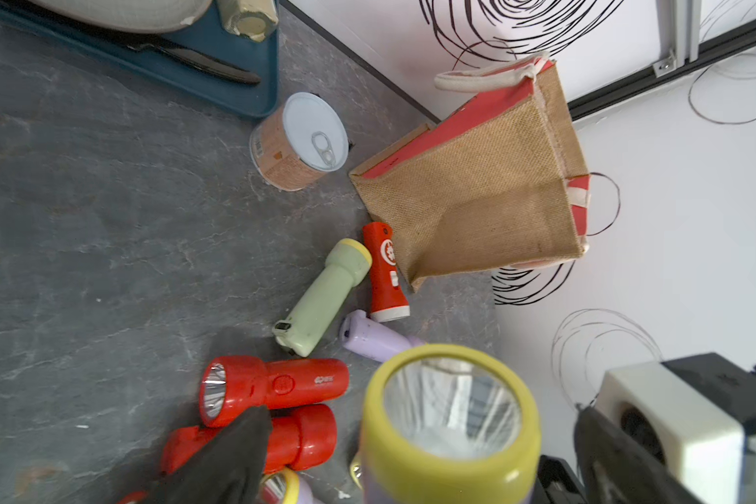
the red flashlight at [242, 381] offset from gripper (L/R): Left by 12.9 cm.
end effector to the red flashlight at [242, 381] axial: 10.5 cm.
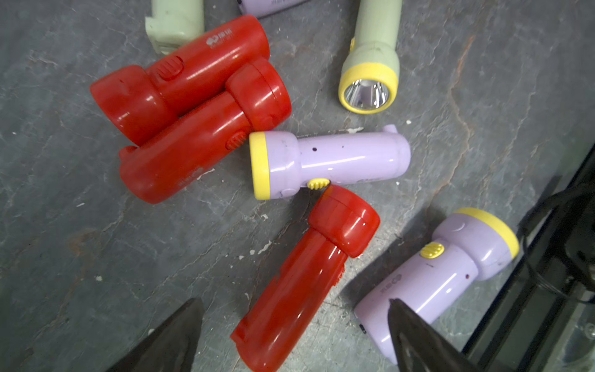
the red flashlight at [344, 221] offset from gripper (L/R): Right by 3.2 cm.
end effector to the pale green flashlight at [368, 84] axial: 11.3 cm.
